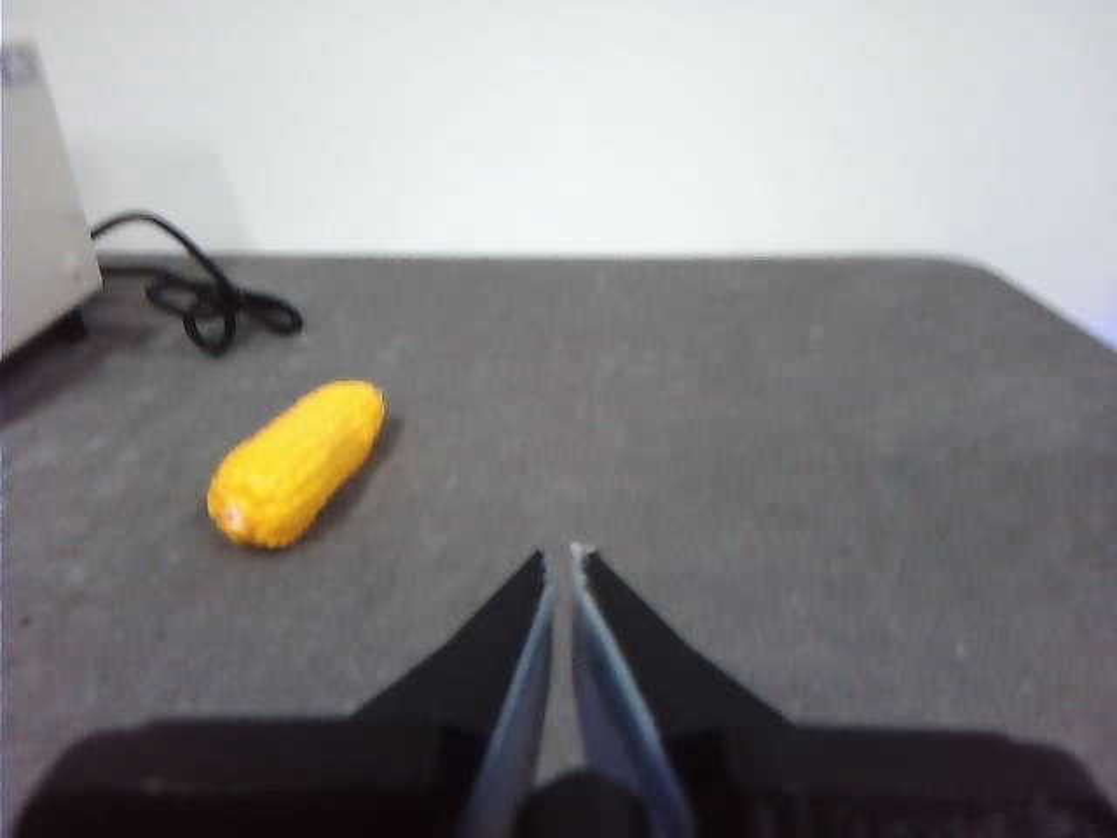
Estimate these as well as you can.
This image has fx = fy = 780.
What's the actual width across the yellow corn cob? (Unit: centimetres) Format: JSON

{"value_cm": 4.4}

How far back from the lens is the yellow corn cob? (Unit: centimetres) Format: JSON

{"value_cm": 34.1}

